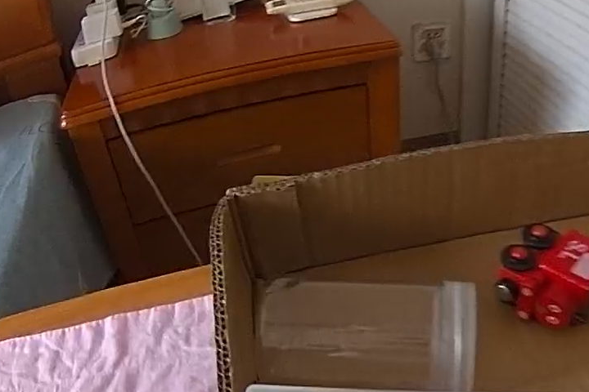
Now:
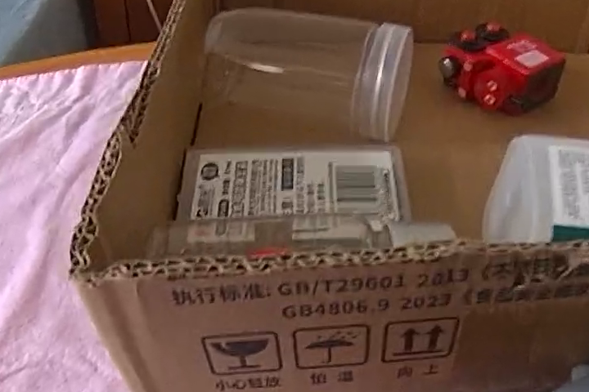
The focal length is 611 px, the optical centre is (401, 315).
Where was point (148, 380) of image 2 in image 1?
out of view
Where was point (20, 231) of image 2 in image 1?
out of view
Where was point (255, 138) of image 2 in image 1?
out of view
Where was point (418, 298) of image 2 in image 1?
out of view
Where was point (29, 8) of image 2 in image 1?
[17, 190]
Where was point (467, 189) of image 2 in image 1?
out of view
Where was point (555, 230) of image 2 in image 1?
out of view
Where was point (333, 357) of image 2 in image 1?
out of view
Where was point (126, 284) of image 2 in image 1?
out of view
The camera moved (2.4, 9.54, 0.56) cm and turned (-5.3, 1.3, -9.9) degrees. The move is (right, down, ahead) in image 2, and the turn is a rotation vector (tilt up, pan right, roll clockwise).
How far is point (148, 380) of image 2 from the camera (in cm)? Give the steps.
In image 1: out of view, so can't triangulate
Depth by eye ≈ 16.4 cm
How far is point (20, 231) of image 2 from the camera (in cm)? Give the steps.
In image 1: out of view, so can't triangulate
Depth by eye ≈ 23.8 cm
